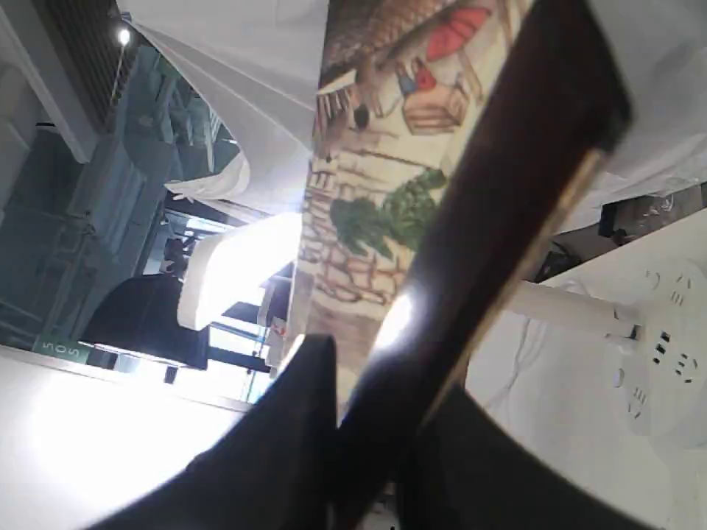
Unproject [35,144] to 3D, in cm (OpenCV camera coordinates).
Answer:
(-223.4, -85.0, 472.1)

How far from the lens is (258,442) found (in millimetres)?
81

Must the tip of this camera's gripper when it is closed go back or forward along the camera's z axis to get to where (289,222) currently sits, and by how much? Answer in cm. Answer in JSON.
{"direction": "forward", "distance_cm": 35.2}

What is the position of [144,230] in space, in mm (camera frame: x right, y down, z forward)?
(-1905, -316, 6128)

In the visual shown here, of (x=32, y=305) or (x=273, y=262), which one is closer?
(x=273, y=262)

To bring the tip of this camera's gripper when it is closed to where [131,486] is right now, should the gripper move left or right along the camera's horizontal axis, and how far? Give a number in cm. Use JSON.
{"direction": "left", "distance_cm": 118.3}

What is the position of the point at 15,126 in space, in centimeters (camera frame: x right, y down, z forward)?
(-210.5, -86.2, 417.5)

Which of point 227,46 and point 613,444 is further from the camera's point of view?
point 227,46

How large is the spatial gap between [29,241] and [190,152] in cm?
188.9

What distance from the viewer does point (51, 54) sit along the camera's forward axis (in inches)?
157.25

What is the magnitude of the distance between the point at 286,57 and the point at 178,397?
2.602 meters

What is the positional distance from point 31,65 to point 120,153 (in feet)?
6.551

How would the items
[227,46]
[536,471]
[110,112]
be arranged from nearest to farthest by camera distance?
[536,471] → [227,46] → [110,112]

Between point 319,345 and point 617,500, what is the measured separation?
1.779 feet

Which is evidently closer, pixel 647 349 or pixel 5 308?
pixel 647 349

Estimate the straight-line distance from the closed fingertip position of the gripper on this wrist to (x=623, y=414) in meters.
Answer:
0.470

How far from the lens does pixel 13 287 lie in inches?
186.38

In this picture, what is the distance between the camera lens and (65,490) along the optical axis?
3.649 meters

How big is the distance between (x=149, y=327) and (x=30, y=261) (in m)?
1.630

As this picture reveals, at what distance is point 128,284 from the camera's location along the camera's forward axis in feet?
13.861

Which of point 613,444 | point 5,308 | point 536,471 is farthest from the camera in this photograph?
point 5,308

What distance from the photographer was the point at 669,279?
1.684 ft

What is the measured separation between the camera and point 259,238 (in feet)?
1.251

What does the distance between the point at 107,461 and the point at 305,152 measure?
7.460 feet

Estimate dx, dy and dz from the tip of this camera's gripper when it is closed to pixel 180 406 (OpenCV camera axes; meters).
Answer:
(-1.002, 0.792, 3.818)

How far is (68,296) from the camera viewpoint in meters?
5.251

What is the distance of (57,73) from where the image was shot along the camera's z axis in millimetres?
4170
